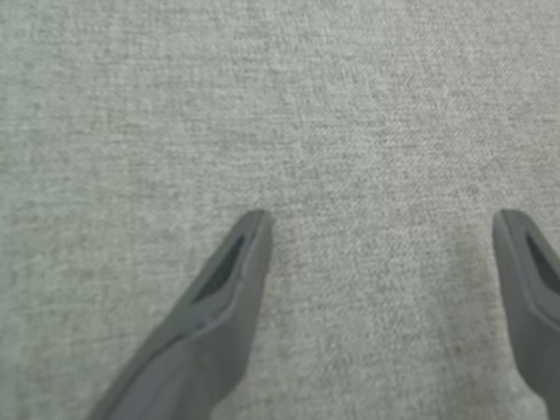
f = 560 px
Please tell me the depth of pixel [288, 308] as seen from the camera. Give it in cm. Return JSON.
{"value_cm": 10}
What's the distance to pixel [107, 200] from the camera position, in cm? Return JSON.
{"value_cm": 10}
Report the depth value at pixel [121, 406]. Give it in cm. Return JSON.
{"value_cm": 7}
